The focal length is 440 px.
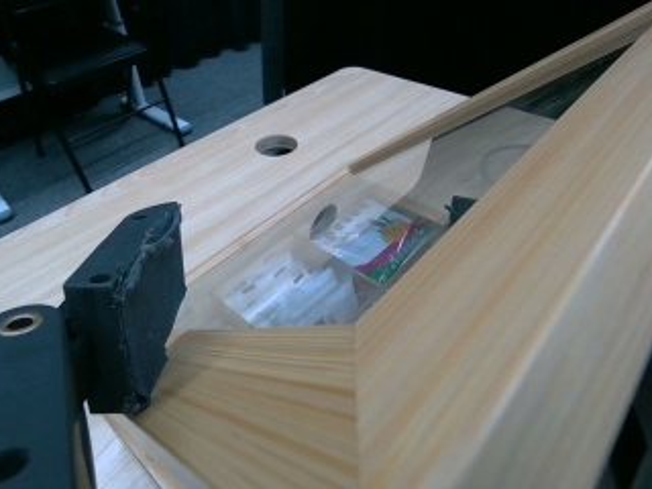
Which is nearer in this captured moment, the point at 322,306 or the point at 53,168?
the point at 322,306

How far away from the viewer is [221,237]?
397 millimetres

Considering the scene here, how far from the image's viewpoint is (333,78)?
2.161 ft

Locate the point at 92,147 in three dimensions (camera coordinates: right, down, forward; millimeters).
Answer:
(-999, -416, 1805)

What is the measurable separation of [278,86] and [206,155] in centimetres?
104.5

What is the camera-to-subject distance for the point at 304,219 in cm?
29.8

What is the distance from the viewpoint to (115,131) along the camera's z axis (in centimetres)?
190.4

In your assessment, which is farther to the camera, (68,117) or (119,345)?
(68,117)

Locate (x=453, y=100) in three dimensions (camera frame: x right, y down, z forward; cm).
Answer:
(16.6, -19.0, 59.9)

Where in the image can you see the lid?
(506, 306)

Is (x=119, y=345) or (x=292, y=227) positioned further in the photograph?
(x=292, y=227)

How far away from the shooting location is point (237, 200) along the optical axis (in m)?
0.437

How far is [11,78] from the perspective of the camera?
1.543 meters

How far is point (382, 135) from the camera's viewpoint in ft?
1.744

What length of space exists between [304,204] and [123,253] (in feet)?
0.745

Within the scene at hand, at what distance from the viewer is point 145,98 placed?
2.115 meters

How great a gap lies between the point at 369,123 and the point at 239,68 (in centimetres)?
209.1

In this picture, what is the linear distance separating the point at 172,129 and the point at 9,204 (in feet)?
2.324
